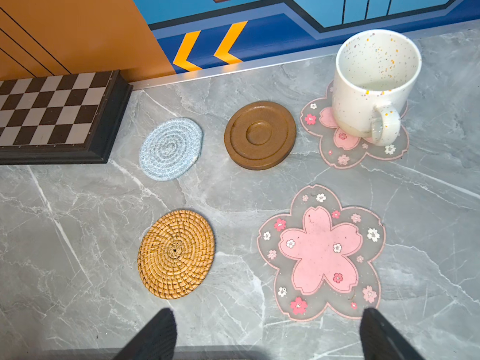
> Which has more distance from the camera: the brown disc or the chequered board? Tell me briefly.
The chequered board.
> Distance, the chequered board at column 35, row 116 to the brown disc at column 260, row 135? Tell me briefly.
About 401 millimetres apart.
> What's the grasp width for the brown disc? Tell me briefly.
109 millimetres, roughly.
